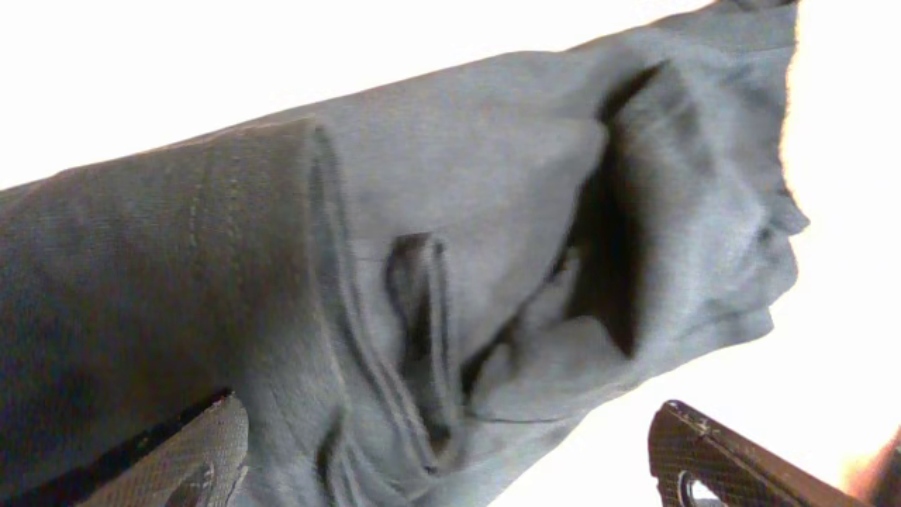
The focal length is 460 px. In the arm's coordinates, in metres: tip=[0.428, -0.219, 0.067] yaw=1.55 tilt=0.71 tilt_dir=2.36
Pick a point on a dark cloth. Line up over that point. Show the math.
Dark cloth: at (427, 258)
Spot straight below the gripper: (384, 382)
Error right in the image ≈ 0.022 m
Error up in the image ≈ 0.034 m
Image right, in the arm's axes = (cos(yaw), sin(yaw)) = (cos(1.55), sin(1.55)) = (0.021, 1.000)
Image up, in the arm's axes = (-sin(yaw), cos(yaw)) = (-1.000, 0.021)
Move = error right · image right + error up · image up = 0.022 · (0.021, 1.000) + 0.034 · (-1.000, 0.021) = (-0.034, 0.023) m
Goal = tip + move = (0.428, -0.219) + (-0.034, 0.023) = (0.394, -0.196) m
Length of the move = √((-0.034)² + 0.023²) = 0.041 m
Already lined up (within 0.02 m)? 0.041 ≥ 0.02, so no
